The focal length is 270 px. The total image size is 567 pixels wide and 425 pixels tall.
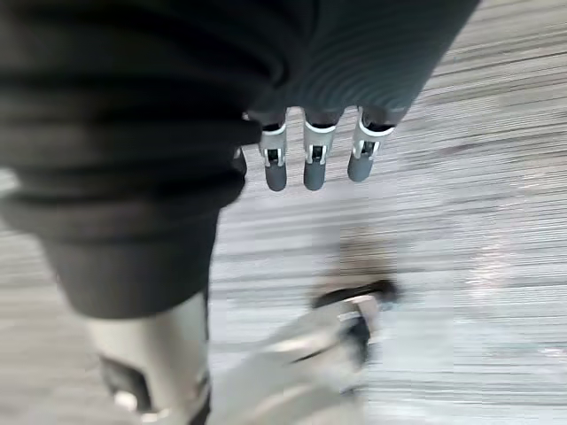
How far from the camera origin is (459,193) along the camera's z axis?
469 millimetres

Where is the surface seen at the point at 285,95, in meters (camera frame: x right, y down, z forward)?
(0.003, -0.037, 0.077)

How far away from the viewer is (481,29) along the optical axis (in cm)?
46.5

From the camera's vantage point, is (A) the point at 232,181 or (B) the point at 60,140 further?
(A) the point at 232,181

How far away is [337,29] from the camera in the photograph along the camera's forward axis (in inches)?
2.30

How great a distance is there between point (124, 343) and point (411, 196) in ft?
1.652

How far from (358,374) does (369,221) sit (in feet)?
0.903

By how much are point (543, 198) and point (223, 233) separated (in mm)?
582

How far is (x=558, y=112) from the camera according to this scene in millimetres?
432

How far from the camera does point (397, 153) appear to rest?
48.9 cm

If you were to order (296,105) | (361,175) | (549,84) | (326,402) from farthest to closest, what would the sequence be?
(549,84), (326,402), (361,175), (296,105)

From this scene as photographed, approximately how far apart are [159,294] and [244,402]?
191 mm

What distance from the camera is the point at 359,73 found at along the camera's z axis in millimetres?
73

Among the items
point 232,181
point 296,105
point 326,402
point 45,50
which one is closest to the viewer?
point 45,50

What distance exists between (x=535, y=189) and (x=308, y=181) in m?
0.480

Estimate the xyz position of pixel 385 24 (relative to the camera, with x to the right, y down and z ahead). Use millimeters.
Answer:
(24, -44, 59)

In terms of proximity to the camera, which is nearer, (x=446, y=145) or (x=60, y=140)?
(x=60, y=140)

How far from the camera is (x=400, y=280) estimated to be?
50.5cm

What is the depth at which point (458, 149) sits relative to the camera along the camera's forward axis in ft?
1.543

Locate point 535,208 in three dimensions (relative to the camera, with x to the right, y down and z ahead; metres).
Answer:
(0.434, -0.024, 0.443)

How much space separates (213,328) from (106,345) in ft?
1.937

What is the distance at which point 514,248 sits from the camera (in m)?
0.458

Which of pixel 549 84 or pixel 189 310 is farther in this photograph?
pixel 549 84
